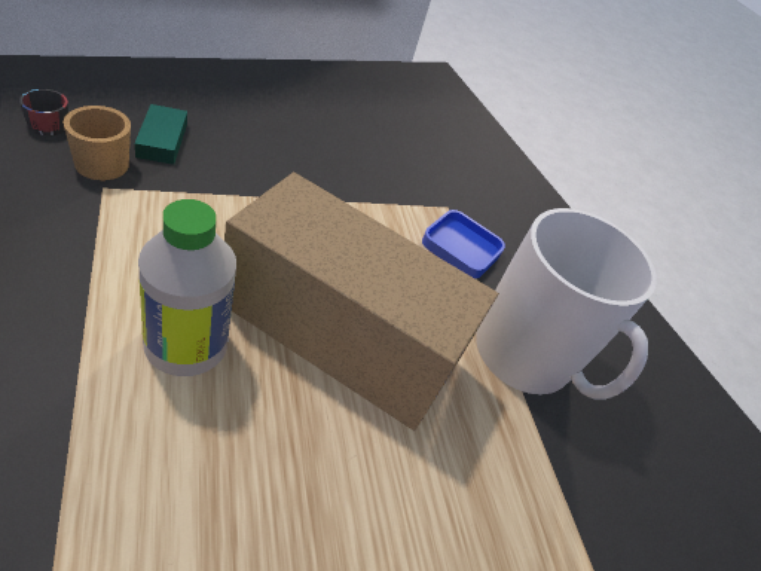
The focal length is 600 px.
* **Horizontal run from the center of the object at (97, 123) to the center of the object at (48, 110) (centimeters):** 7.1 cm
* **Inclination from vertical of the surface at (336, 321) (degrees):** 0°
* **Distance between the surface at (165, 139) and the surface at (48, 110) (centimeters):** 11.3 cm
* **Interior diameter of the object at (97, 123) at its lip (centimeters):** 4.2 cm
